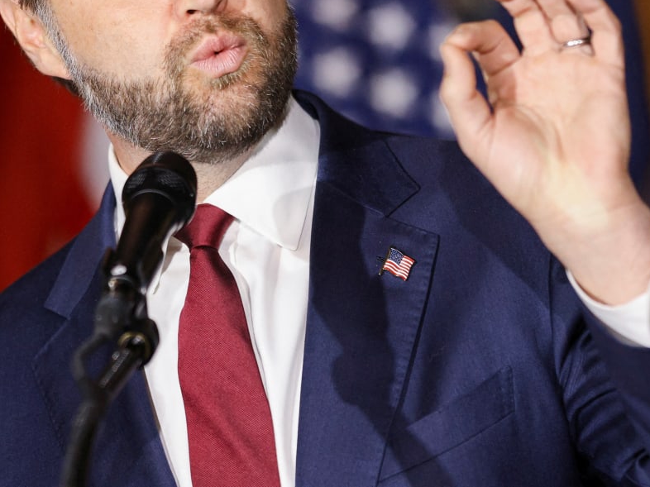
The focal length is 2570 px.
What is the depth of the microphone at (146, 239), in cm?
224.2
